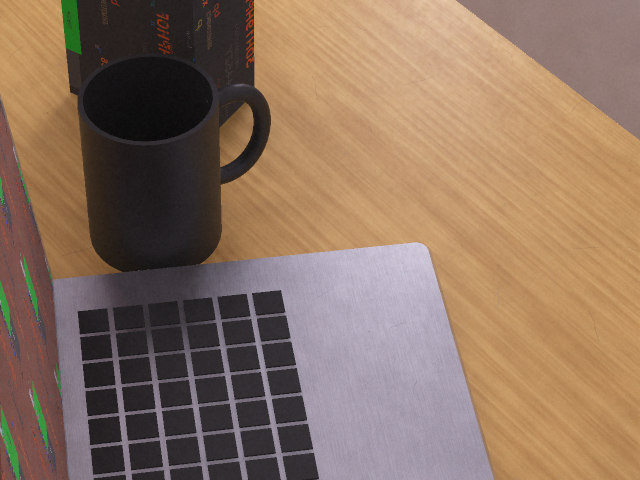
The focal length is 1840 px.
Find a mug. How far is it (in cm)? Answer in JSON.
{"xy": [160, 179], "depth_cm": 98.0}
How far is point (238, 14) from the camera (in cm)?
108.3
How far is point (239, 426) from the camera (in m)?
0.941
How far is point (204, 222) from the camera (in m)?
1.021
